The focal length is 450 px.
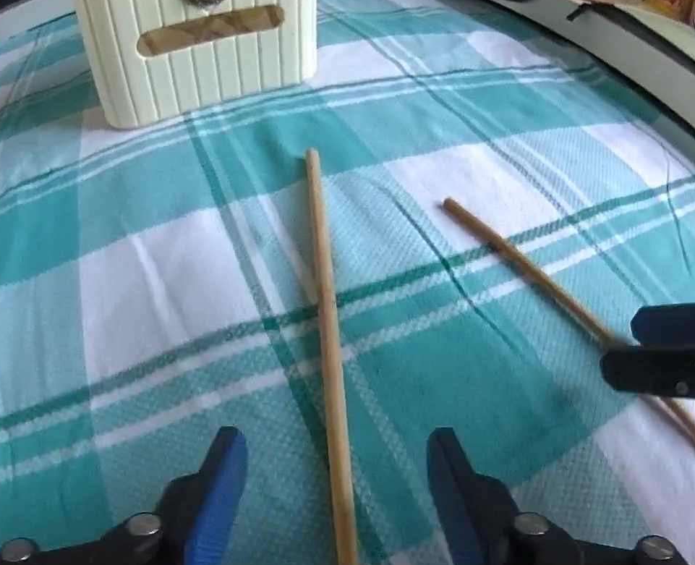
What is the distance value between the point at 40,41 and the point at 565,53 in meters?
0.671

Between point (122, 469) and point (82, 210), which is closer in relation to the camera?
point (122, 469)

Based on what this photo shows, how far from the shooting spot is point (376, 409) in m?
0.153

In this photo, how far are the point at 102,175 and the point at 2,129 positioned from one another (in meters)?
0.175

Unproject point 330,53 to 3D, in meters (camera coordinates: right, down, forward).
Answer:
(-0.013, -0.197, 0.347)

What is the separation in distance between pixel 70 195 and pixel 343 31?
0.294 metres

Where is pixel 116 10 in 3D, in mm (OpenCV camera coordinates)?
(-134, -167, 204)

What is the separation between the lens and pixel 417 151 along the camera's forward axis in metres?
0.256

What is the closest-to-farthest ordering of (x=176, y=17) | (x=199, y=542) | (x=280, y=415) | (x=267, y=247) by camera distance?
1. (x=199, y=542)
2. (x=280, y=415)
3. (x=267, y=247)
4. (x=176, y=17)

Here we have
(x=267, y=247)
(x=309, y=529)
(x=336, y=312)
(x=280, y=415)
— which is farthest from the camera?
(x=267, y=247)

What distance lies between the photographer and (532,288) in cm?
19.3

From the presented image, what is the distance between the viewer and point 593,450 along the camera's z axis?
143 millimetres

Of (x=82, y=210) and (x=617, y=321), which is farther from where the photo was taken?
(x=82, y=210)

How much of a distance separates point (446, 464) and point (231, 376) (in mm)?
90

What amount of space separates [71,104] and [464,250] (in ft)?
1.083

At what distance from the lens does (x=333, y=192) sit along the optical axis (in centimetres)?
22.8

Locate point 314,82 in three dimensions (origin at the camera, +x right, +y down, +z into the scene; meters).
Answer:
(-0.024, -0.149, 0.310)

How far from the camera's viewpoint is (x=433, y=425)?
5.88 inches

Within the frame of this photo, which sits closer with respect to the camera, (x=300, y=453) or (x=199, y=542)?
(x=199, y=542)

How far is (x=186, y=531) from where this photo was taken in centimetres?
7.1

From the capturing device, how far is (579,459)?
141mm

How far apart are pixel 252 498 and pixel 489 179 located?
0.205 m

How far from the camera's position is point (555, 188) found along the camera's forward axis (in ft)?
0.801
